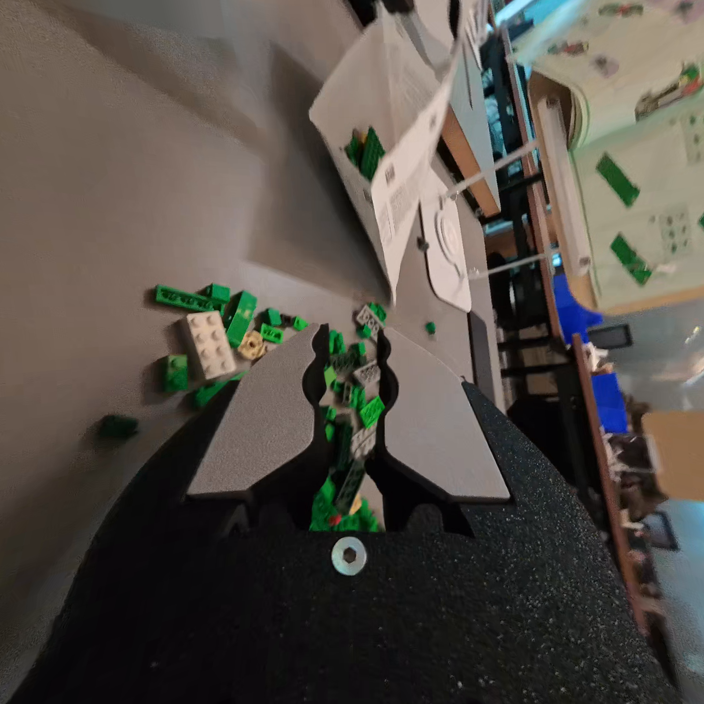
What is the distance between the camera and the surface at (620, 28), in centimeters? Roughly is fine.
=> 30 cm
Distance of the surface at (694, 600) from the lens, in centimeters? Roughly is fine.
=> 243 cm
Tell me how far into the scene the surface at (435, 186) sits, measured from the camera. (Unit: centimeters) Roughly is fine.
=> 48 cm
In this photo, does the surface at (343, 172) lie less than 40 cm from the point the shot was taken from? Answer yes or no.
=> yes
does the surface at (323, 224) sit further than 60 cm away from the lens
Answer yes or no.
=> no
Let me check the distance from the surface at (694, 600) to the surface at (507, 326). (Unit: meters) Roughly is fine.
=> 2.82 m
